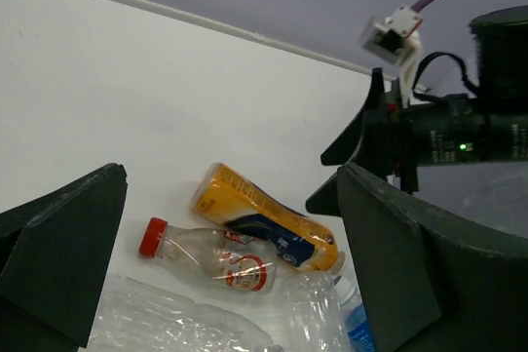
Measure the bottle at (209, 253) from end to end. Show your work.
Physical span: about 14.1 cm
Opposite edges: (144, 237), (275, 271)
Apparent span = sqrt((275 - 144)^2 + (271 - 237)^2) = 135 px
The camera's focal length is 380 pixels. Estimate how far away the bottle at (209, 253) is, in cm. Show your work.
Depth = focal length * physical span / apparent span = 380 * 14.1 / 135 = 39.7 cm
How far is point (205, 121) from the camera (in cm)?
57.0
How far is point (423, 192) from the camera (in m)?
0.626
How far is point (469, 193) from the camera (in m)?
0.558
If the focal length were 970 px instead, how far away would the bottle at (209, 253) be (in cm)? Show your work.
Depth = focal length * physical span / apparent span = 970 * 14.1 / 135 = 101.3 cm
